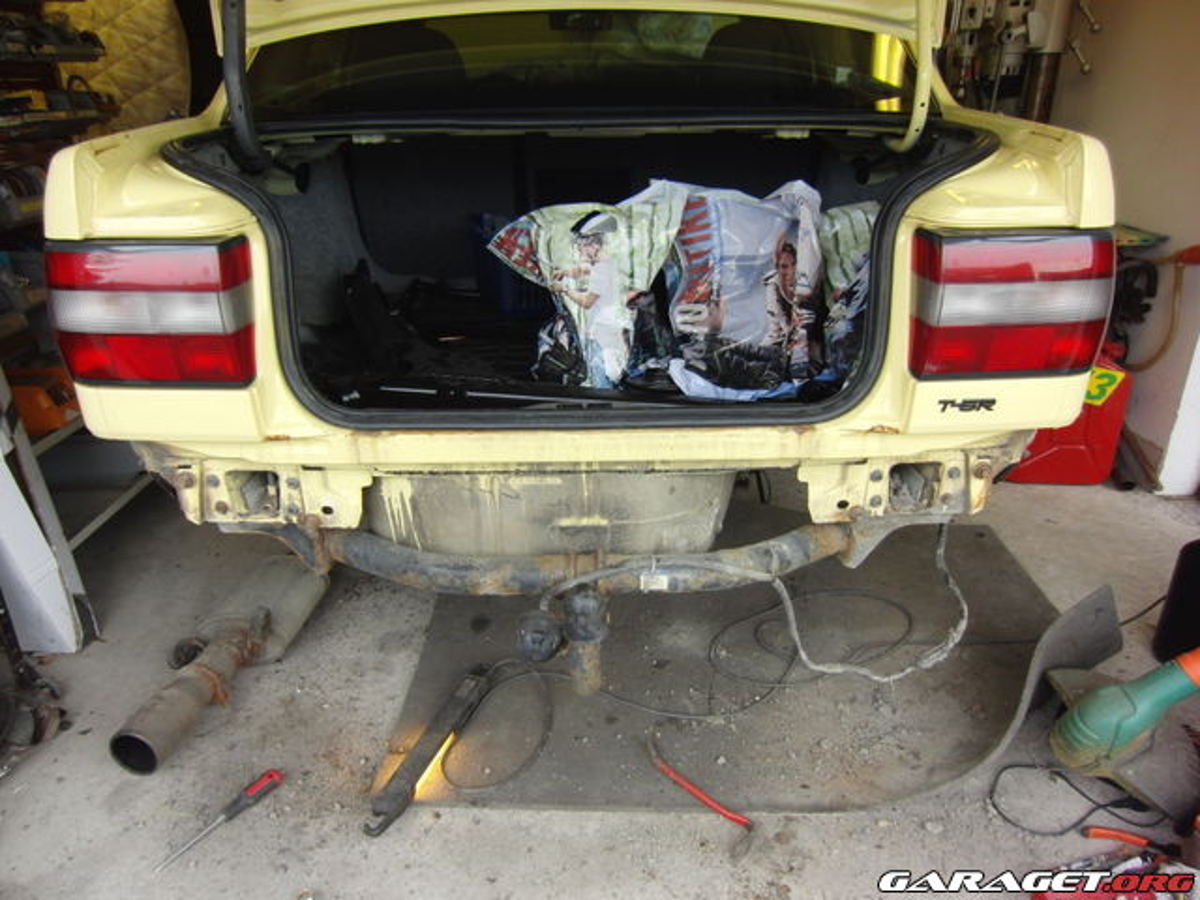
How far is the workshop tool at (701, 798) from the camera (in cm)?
141.9
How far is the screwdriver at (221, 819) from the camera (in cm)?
135.5
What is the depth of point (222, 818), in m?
1.341
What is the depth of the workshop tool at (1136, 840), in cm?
130.4
